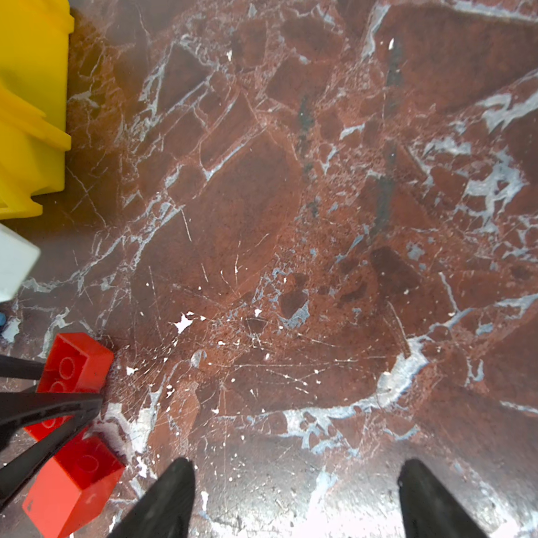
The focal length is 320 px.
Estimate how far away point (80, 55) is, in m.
0.25
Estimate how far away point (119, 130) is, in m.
0.24
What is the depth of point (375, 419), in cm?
17.0
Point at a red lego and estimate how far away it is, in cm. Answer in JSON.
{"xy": [76, 480], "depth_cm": 18.6}
